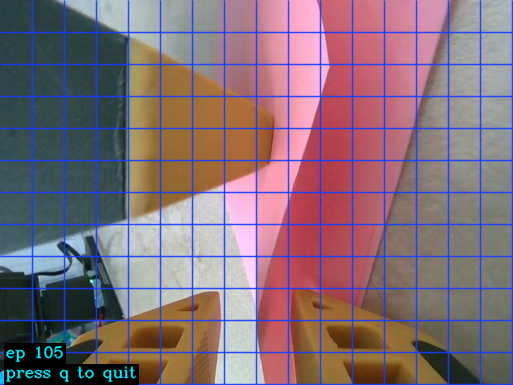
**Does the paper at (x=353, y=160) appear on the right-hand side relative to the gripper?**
Yep

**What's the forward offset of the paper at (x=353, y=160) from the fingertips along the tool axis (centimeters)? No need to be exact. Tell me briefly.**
About 1 centimeter along the axis.

